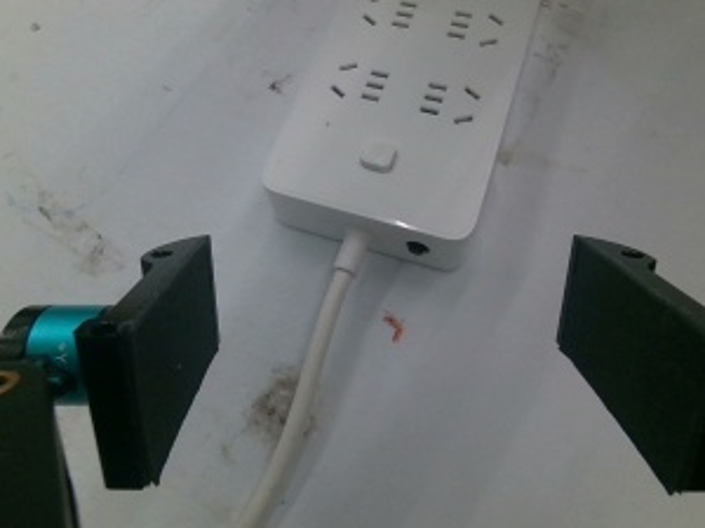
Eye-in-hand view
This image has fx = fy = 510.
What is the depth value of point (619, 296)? 3.7 in
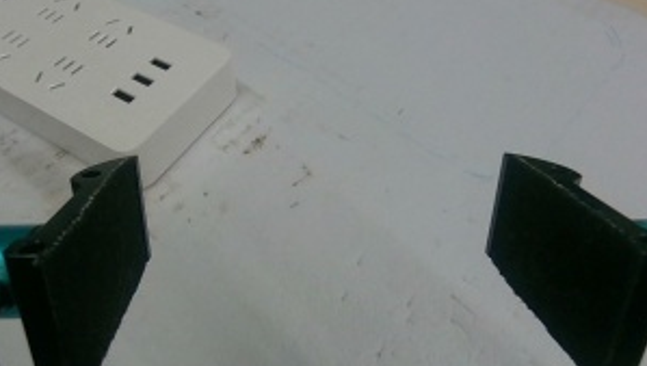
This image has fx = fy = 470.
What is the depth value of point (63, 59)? 9.5 in
